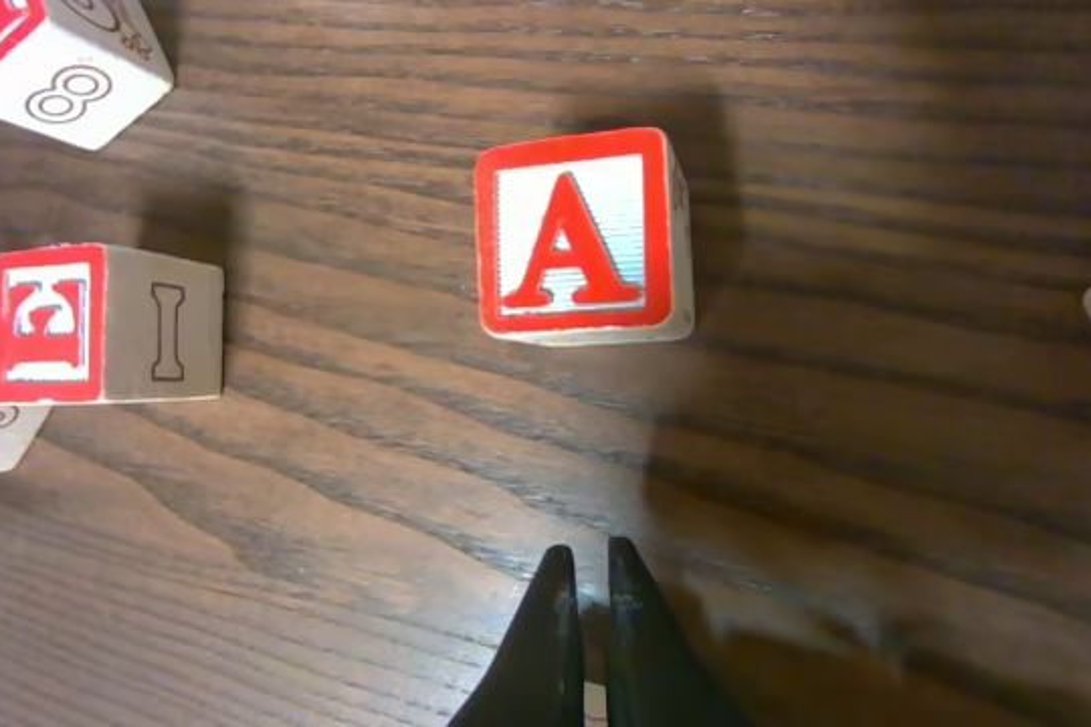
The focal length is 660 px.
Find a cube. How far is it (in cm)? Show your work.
Pixel: (108, 312)
Edges: (108, 247), (108, 400)
Span in pixels = 400 - 247 = 153 px
Real span ≈ 2.9 cm
Distance from the camera = focal length * real span / span in pixels = 660 * 2.9 / 153 = 12.5 cm
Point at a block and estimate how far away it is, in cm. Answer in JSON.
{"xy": [55, 63], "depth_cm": 13.6}
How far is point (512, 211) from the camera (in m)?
0.10
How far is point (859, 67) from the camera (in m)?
0.11
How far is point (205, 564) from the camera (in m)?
0.15
